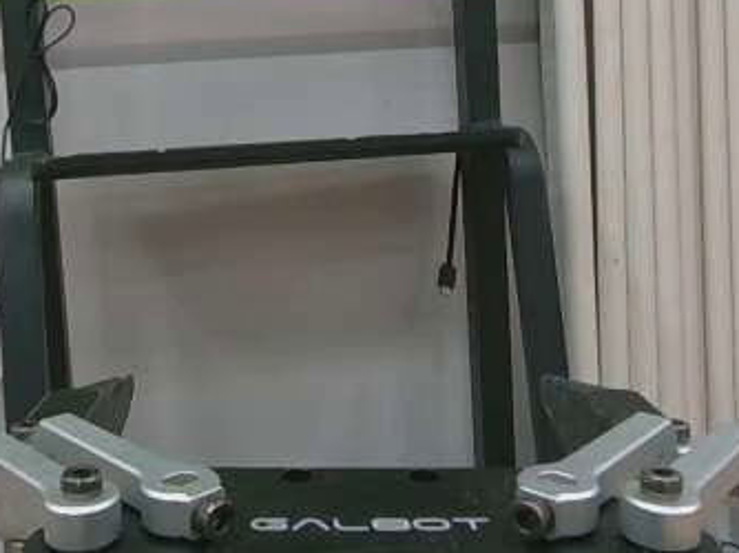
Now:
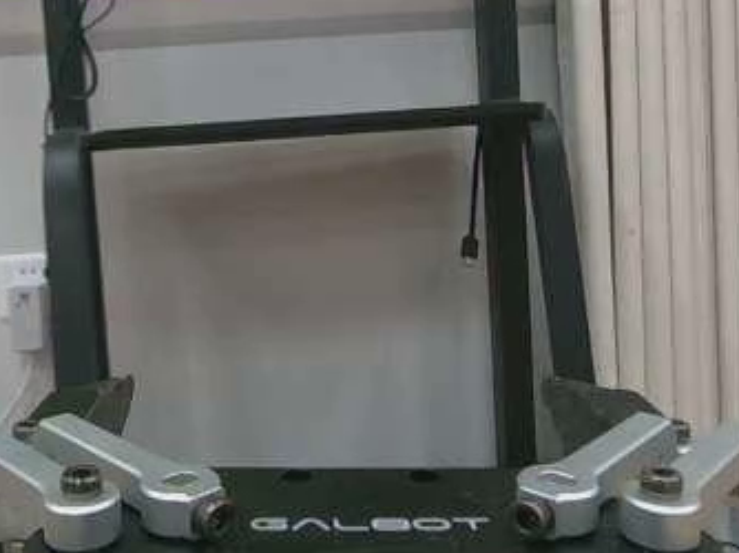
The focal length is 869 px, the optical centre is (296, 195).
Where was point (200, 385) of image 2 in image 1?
[169, 414]
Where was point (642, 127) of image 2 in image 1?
[627, 151]
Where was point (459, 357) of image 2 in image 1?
[438, 385]
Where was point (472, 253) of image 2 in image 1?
[449, 281]
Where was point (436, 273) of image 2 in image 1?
[413, 303]
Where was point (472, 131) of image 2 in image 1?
[451, 157]
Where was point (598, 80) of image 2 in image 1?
[581, 102]
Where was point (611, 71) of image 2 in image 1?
[595, 93]
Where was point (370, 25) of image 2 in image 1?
[347, 43]
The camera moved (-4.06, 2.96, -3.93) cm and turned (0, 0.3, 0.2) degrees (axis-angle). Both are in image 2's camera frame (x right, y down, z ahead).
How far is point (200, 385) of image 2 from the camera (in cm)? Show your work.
Same point in image 1: (169, 414)
Lens distortion: small
With the camera's turn undone = (169, 414) rotated by (0, -0.3, -0.2) degrees = (165, 415)
Shift in x = 165 - 200 = -35 px
Pixels from centre = 165 - 296 = -131 px
Depth = (focal length × move right - pixels from centre × move ahead) / shift = (869 × (-4.06) - (-131) × (-3.93)) / (-35) = (-3528.14 - 514.83) / (-35) = -4042.97 / (-35) = 115.5 cm
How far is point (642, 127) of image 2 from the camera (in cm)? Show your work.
Same point in image 1: (627, 151)
Lens distortion: small
With the camera's turn undone = (627, 151) rotated by (0, -0.3, -0.2) degrees = (622, 150)
Shift in y = 150 - 127 = 23 px
Pixels from centre = 150 - 195 = -45 px
Depth = (focal length × move down - pixels from centre × move ahead) / shift = (869 × 2.96 - (-45) × (-3.93)) / 23 = (2572.24 - 176.85) / 23 = 2395.39 / 23 = 104.1 cm
